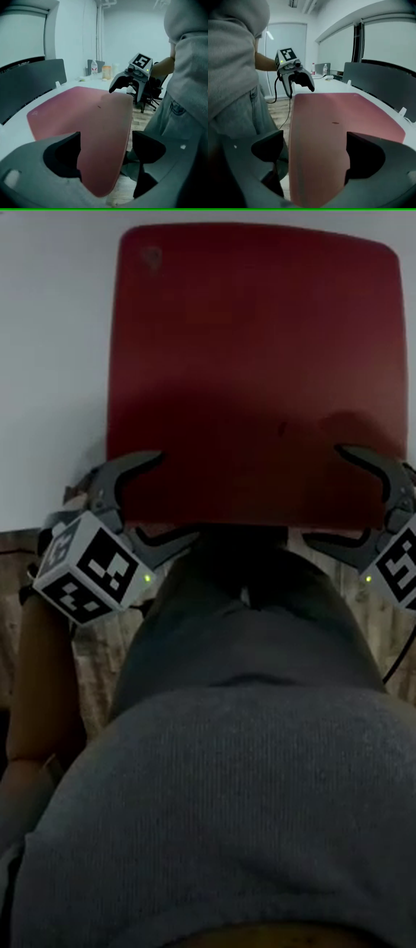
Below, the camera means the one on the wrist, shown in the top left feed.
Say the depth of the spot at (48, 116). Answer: The camera is 0.187m from the spot at (48, 116).
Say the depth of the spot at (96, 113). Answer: The camera is 0.209m from the spot at (96, 113).
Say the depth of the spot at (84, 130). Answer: The camera is 0.155m from the spot at (84, 130).
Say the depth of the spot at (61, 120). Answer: The camera is 0.180m from the spot at (61, 120).
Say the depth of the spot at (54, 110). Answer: The camera is 0.220m from the spot at (54, 110).
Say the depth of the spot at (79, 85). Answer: The camera is 0.497m from the spot at (79, 85).
